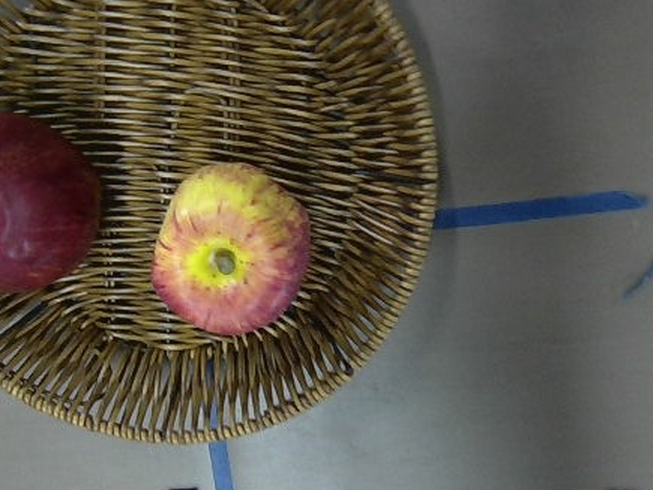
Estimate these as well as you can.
Question: i need the depth for pixel (548, 238)
[centimeters]
Answer: 35.5

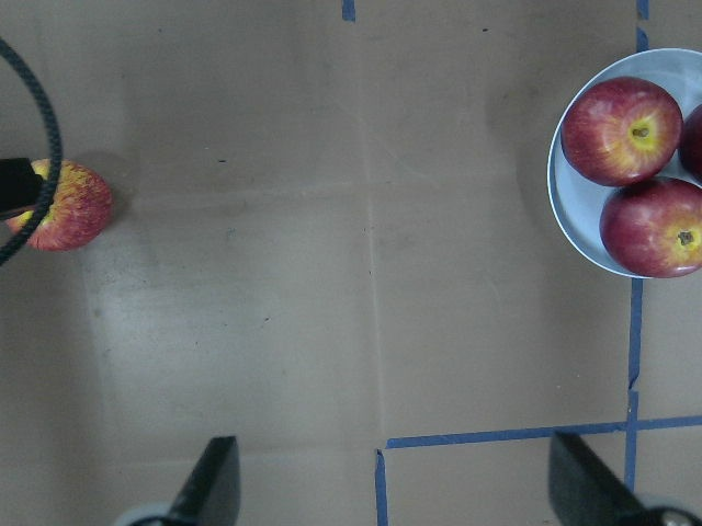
Question: i need the depth for pixel (282, 362)
[centimeters]
Answer: 45.7

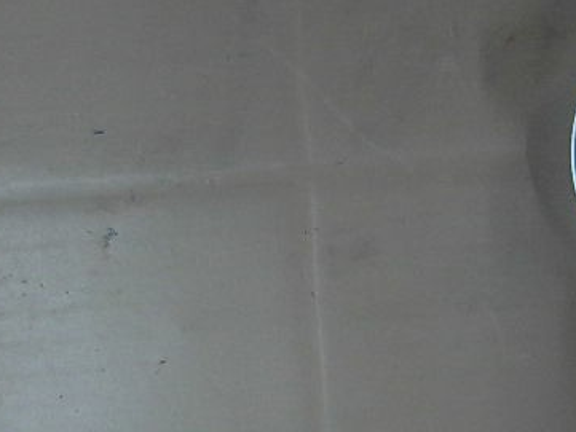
Question: i need the depth for pixel (86, 141)
[centimeters]
Answer: 43.3

